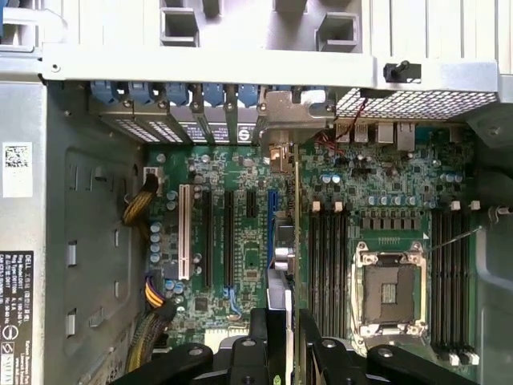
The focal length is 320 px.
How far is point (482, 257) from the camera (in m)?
0.311
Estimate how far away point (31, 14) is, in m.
0.180
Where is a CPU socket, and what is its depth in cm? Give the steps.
Location: (390, 293)
Opposite edges: (388, 252), (388, 335)
Apparent size = 335 − 252 = 83 px
True size ≈ 8.0 cm
Distance from the camera = focal length × true size ÷ apparent size = 320 × 8.0 ÷ 83 = 30.8 cm
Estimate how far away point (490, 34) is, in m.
0.343
